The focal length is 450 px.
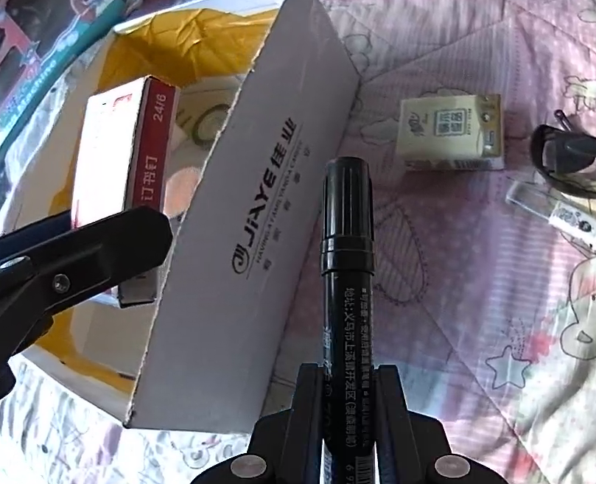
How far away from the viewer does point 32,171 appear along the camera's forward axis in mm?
355

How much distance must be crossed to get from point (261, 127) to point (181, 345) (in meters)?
0.134

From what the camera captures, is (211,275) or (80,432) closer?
(211,275)

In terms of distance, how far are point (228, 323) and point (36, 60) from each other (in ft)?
2.044

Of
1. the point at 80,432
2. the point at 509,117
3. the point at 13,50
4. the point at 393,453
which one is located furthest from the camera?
the point at 13,50

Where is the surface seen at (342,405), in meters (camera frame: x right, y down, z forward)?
(0.010, 0.039, 0.104)

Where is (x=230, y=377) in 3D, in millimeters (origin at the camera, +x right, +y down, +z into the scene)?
(-42, 82, 267)

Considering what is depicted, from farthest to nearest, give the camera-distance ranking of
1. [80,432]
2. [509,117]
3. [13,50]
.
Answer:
1. [13,50]
2. [80,432]
3. [509,117]

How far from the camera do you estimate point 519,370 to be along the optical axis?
0.782ft

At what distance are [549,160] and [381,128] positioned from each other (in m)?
0.136

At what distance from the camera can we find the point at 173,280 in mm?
219

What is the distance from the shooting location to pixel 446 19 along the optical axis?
36.3 cm

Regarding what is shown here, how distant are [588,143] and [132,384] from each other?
387 millimetres

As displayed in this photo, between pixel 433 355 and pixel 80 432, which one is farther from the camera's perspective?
pixel 80 432

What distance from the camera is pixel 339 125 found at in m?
0.356

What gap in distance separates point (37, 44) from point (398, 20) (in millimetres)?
584

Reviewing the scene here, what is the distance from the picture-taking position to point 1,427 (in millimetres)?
438

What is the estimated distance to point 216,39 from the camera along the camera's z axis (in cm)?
38.1

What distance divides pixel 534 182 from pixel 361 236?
0.217 m

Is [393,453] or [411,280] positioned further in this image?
[411,280]

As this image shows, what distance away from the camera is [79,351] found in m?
0.395

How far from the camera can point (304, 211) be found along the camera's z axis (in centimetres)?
32.2

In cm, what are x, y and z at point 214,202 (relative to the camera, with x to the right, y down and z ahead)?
(-4.5, -2.1, 24.1)
